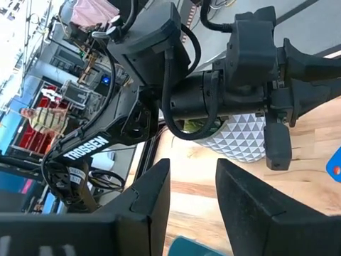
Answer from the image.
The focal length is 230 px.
Can you tell if the spot at pixel [216, 217] is more than 100 cm away from the camera? Return a boolean.
Answer:
false
How far is the spot at pixel [77, 67] from where the picture was taken (centimeters)?
Answer:
530 cm
How far does the camera sit from the spot at pixel [318, 151] (centimeters)?
Answer:
36 cm
In this picture, how far from the camera is the spot at pixel [20, 38] (centimeters)?
Answer:
477 cm
In three-dimensional space, how far apart are the spot at pixel [20, 38] and the spot at pixel [77, 67] (centimeters)?
Answer:
122 cm
the spot at pixel [26, 36] further from lens than the spot at pixel [34, 207]
Return a boolean.
Answer:
true
Estimate how far the spot at pixel [256, 42] lies from the spot at pixel [34, 207] in the physical scene. (Unit: centimeters)
Answer:
124 cm
